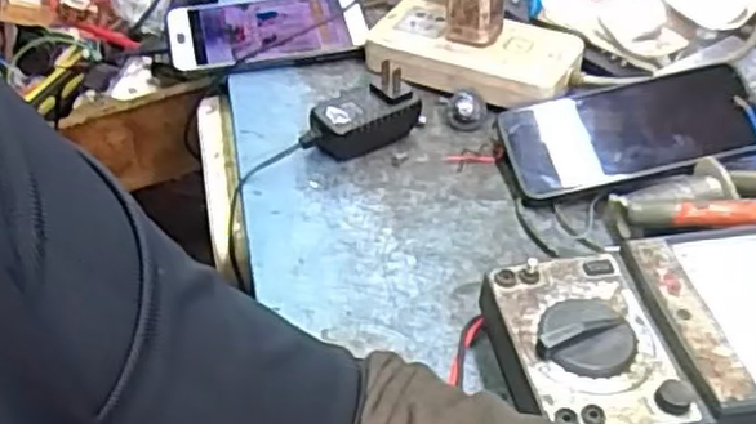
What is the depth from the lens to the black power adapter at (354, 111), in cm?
60.6
